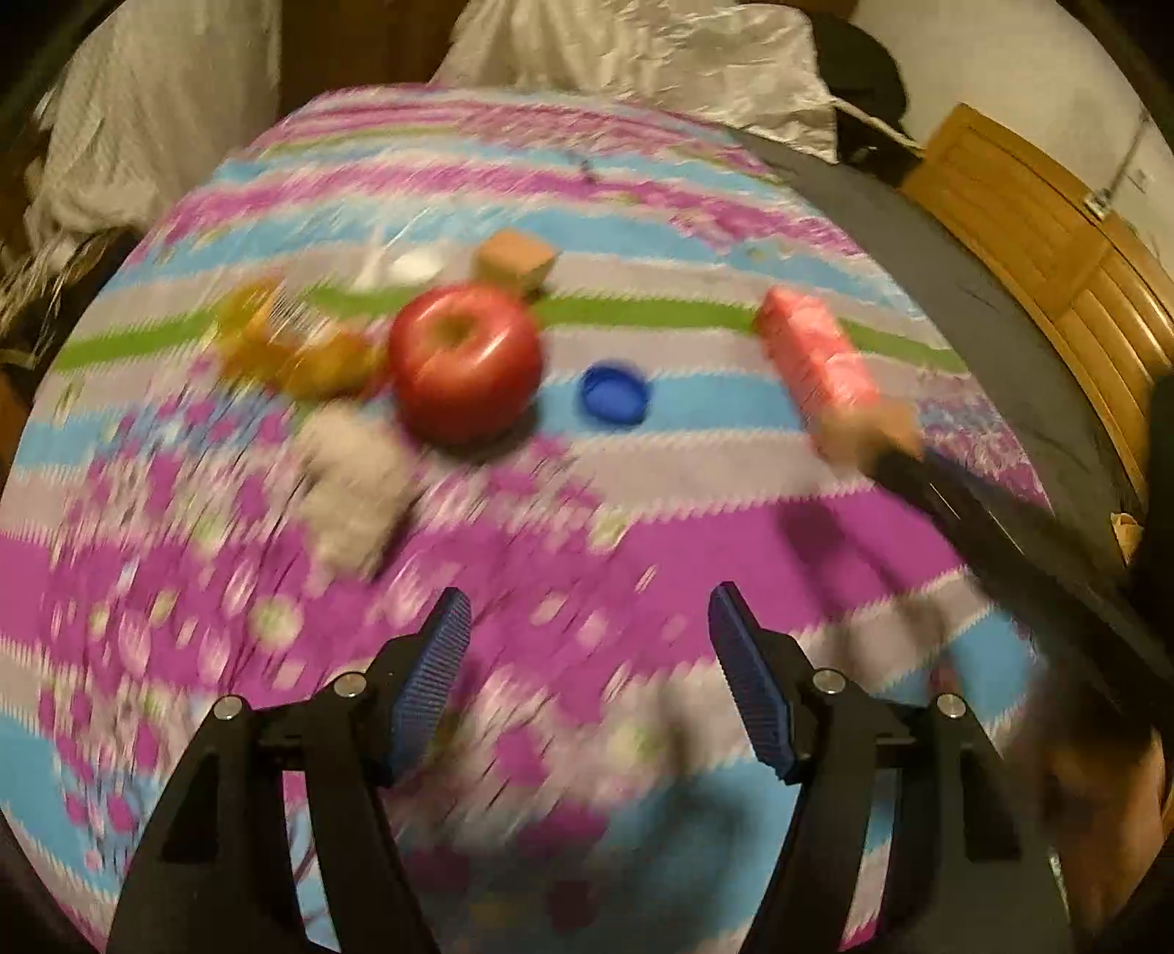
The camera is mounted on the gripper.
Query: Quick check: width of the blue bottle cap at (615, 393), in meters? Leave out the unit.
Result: 0.040
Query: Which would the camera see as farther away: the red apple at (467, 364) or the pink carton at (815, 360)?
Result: pink carton
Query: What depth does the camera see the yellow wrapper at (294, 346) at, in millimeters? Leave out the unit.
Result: 175
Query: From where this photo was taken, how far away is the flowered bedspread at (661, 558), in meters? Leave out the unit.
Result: 0.195
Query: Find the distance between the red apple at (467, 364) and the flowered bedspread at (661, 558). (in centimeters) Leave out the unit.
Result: 11.8
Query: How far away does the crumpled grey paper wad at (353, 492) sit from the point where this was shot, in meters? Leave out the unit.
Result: 0.146
